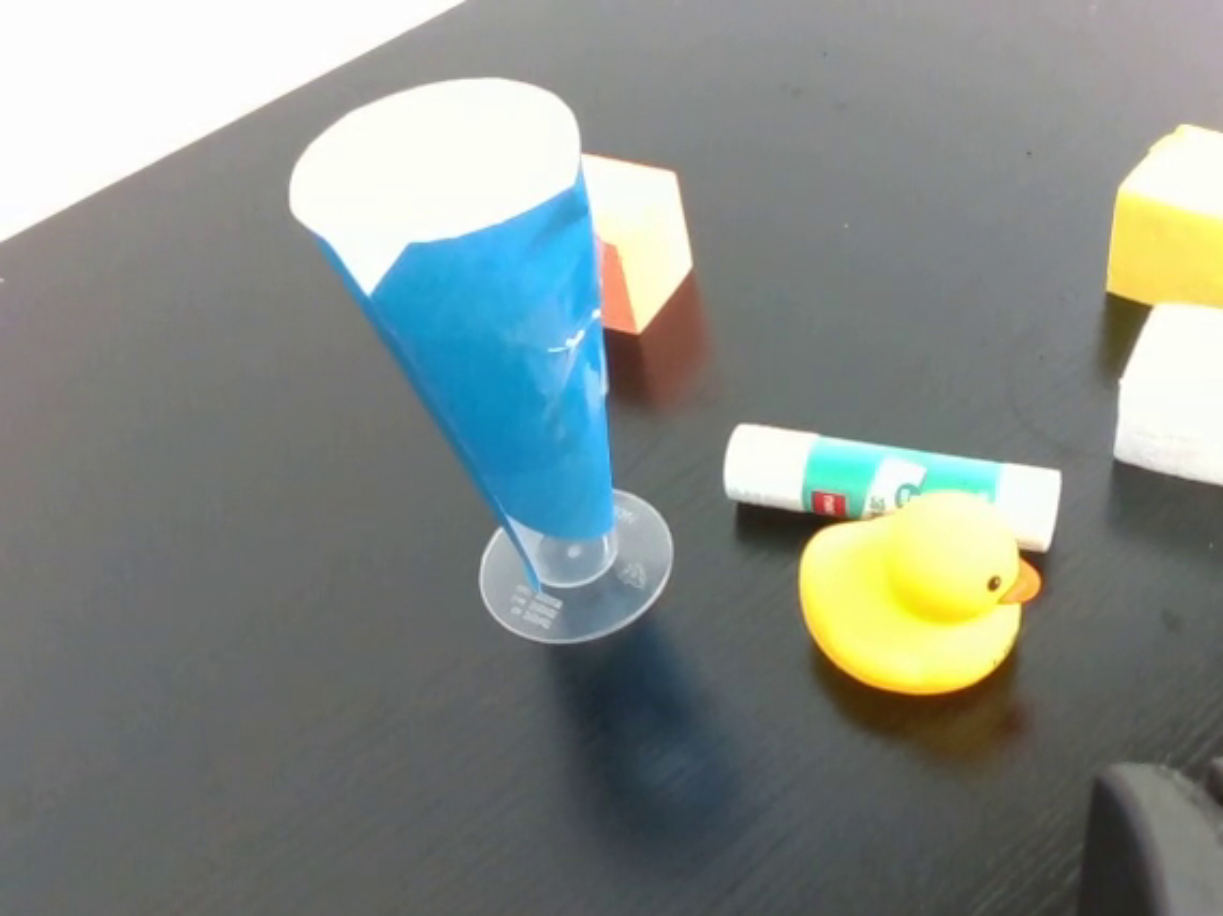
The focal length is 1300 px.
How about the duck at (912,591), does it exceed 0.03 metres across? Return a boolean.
true
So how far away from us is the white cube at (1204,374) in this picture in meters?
0.320 metres
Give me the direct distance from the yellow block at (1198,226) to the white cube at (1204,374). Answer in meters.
0.052 metres
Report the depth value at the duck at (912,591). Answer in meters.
0.287 metres
